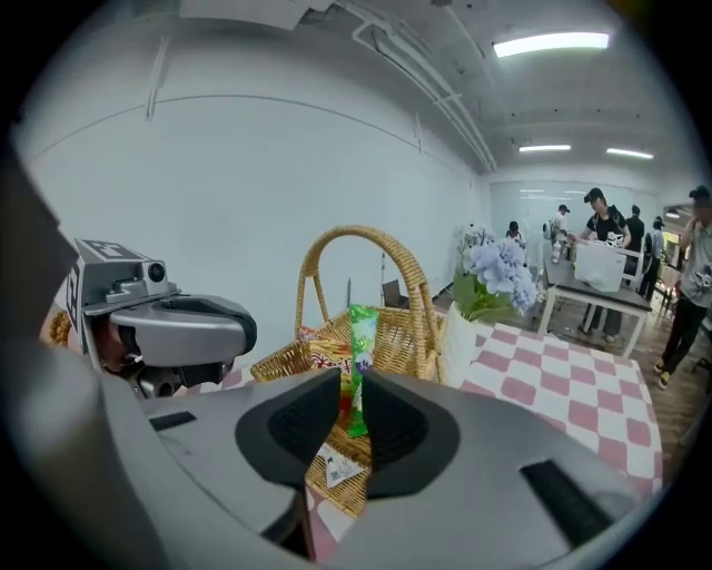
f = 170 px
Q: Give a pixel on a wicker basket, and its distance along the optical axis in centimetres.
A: (x=389, y=333), 25 cm
